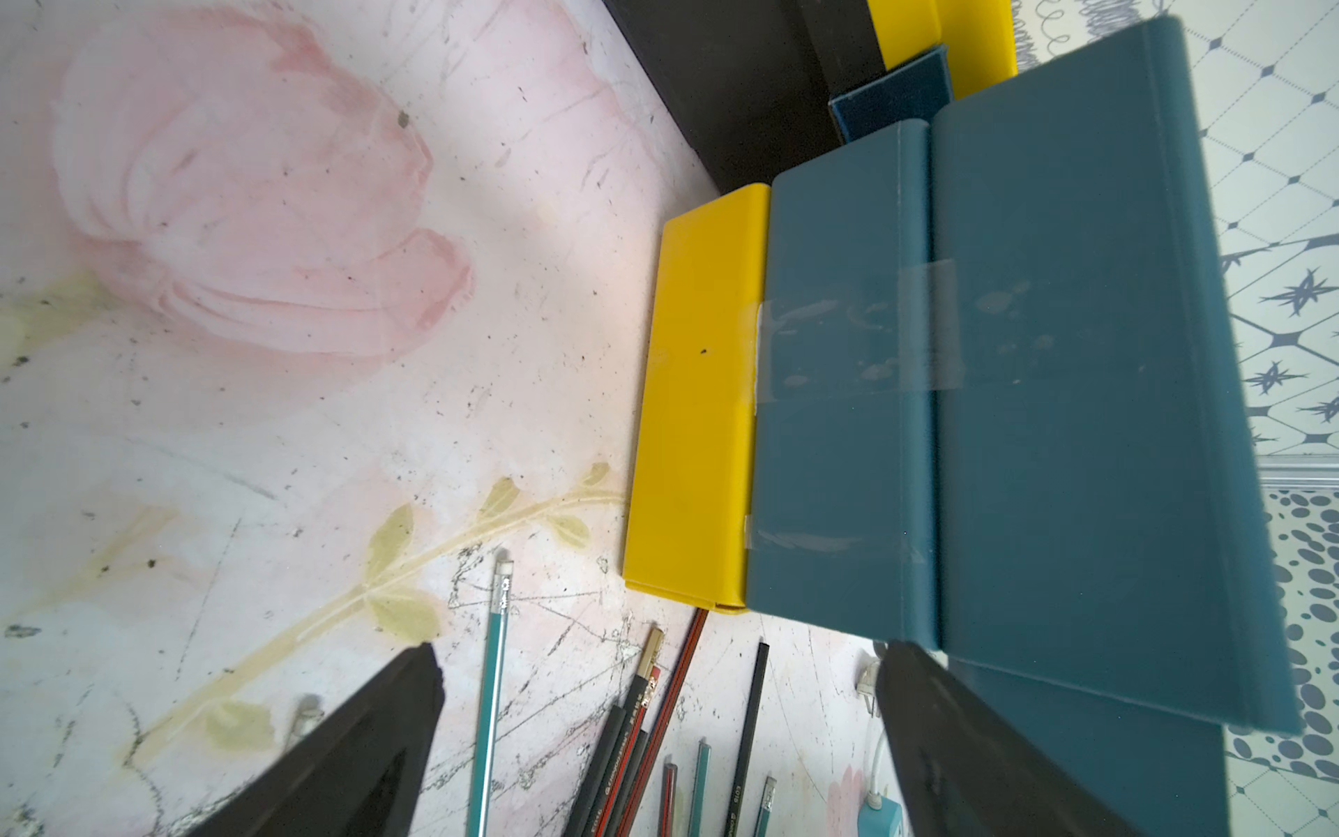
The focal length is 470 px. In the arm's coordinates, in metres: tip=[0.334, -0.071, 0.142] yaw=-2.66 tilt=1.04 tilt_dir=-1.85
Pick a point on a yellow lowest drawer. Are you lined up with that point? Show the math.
Yellow lowest drawer: at (694, 440)
Going straight down, the gripper lands at: (403, 602)
Offset right in the picture ≈ 0.108 m
Offset up in the picture ≈ 0.063 m
Picture right, in the arm's axes = (cos(yaw), sin(yaw)) = (cos(-2.66), sin(-2.66)) = (-0.886, -0.463)
Picture up, in the arm's axes = (-sin(yaw), cos(yaw)) = (0.463, -0.886)
Move = offset right · picture right + offset up · picture up = 0.108 · (-0.886, -0.463) + 0.063 · (0.463, -0.886) = (-0.067, -0.106) m
Target = tip + move = (0.334, -0.071) + (-0.067, -0.106) = (0.267, -0.177) m
Length of the move = √((-0.067)² + (-0.106)²) = 0.125 m
Lined up (within 0.02 m)? 0.125 ≥ 0.02, so no
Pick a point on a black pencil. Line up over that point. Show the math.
Black pencil: at (760, 664)
Going straight down, the gripper lands at: (403, 602)
Offset right in the picture ≈ 0.266 m
Offset up in the picture ≈ -0.077 m
Picture right, in the arm's axes = (cos(yaw), sin(yaw)) = (cos(-2.66), sin(-2.66)) = (-0.886, -0.463)
Picture up, in the arm's axes = (-sin(yaw), cos(yaw)) = (0.463, -0.886)
Move = offset right · picture right + offset up · picture up = 0.266 · (-0.886, -0.463) + (-0.077) · (0.463, -0.886) = (-0.271, -0.055) m
Target = tip + move = (0.334, -0.071) + (-0.271, -0.055) = (0.063, -0.126) m
Length of the move = √((-0.271)² + (-0.055)²) = 0.277 m
Lined up already (within 0.02 m)? 0.277 ≥ 0.02, so no
